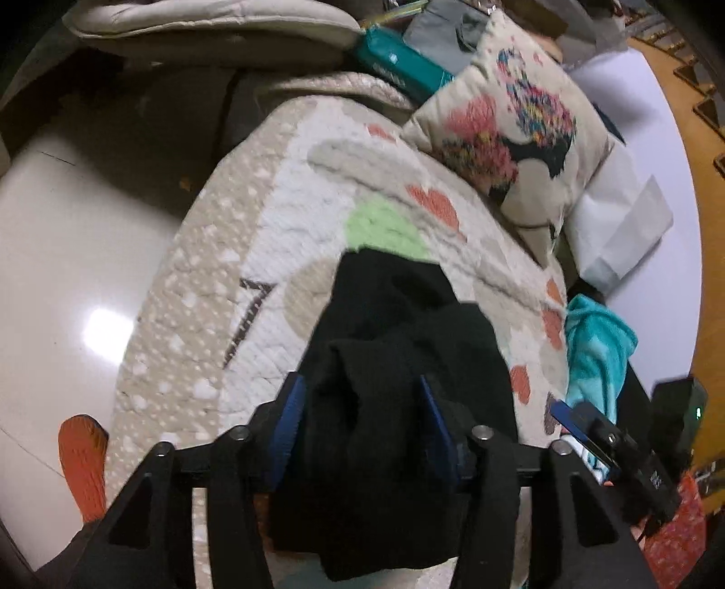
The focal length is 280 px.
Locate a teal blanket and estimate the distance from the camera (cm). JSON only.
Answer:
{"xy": [594, 345], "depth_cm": 36.3}

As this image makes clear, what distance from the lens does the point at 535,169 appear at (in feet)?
1.112

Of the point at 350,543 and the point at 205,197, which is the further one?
the point at 205,197

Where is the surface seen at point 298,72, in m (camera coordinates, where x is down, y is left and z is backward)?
(-0.335, 0.091, -0.292)

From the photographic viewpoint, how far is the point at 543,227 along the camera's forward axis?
1.313 feet

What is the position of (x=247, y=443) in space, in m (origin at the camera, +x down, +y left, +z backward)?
(0.040, 0.033, -0.068)

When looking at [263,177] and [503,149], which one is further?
[503,149]

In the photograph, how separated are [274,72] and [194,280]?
0.344 meters

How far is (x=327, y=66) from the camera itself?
30.2cm

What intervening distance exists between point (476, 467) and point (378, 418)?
2.28 inches

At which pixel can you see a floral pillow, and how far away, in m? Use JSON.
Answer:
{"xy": [512, 136], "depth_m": 0.315}

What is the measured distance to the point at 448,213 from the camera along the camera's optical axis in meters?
0.333

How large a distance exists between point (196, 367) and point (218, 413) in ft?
0.101

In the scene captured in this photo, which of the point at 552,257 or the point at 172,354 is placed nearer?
the point at 172,354

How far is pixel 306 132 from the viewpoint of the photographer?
0.253 metres

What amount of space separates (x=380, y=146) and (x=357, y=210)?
128 mm

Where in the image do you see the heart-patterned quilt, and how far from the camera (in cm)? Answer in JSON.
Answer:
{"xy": [281, 254], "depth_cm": 18.9}

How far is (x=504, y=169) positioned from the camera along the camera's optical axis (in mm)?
346

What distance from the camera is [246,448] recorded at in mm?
67

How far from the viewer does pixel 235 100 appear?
1.290 feet
